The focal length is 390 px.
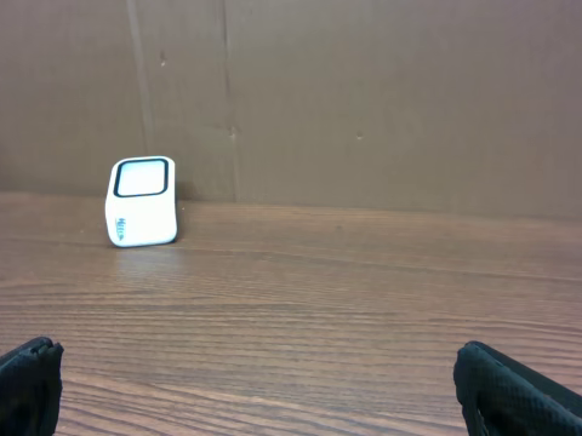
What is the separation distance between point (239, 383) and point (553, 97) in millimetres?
528

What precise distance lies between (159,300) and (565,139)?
0.56 m

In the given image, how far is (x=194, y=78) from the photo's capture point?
1.907ft

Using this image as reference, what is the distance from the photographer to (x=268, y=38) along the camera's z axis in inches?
21.44

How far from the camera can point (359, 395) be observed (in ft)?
1.01

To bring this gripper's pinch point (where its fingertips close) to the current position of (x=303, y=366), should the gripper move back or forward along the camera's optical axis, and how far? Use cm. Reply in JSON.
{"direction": "forward", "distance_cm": 24.0}

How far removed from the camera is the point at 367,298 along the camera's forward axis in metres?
0.42

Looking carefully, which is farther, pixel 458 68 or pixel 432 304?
pixel 458 68

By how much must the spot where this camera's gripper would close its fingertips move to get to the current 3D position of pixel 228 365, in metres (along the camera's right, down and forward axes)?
(-0.048, 0.092, 0.240)

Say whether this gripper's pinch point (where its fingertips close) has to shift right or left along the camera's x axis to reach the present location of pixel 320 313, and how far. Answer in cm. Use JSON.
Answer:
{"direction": "right", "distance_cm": 3.5}

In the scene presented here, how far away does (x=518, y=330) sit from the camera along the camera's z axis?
0.38m

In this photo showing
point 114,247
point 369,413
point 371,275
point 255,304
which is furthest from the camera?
point 114,247

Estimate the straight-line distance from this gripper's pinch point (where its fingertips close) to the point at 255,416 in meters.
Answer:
0.23

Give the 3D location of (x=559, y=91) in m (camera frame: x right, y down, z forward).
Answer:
(0.348, -0.164, 0.526)

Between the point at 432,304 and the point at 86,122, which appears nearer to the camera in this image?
the point at 432,304

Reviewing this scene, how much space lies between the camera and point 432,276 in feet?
1.51

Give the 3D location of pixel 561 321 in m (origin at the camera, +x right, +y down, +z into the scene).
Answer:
(0.261, 0.100, 0.392)

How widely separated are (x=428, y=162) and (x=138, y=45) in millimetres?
464

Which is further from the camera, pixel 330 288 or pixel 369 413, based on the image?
pixel 330 288

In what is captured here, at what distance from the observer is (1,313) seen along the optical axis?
15.38 inches

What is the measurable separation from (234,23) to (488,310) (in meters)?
0.48

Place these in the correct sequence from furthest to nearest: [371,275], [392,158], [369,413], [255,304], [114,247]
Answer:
[392,158]
[114,247]
[371,275]
[255,304]
[369,413]

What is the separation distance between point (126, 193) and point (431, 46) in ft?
1.47

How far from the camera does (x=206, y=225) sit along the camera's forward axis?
0.58 meters

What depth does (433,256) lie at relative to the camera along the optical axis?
0.50 m

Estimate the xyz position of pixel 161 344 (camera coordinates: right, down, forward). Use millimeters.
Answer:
(-119, 117, 355)

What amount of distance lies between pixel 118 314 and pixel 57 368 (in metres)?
0.33
